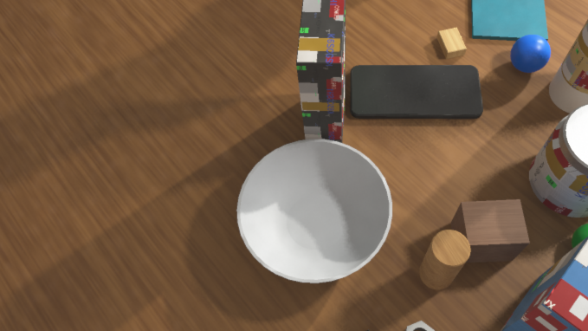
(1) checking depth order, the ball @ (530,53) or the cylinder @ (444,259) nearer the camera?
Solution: cylinder
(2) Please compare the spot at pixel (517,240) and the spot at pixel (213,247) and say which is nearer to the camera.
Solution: spot at pixel (517,240)
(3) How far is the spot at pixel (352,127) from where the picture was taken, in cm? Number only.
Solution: 60.9
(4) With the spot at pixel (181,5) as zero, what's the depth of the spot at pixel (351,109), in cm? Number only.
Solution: -10.7
